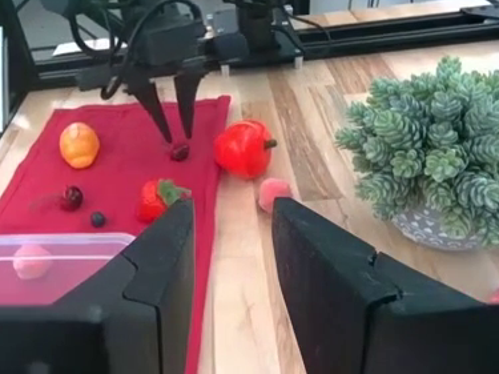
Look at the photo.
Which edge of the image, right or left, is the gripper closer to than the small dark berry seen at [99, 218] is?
Right
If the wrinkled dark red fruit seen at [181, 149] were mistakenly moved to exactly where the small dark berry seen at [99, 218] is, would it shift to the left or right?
Left
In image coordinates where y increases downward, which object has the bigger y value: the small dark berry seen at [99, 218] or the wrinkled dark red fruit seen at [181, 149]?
The small dark berry
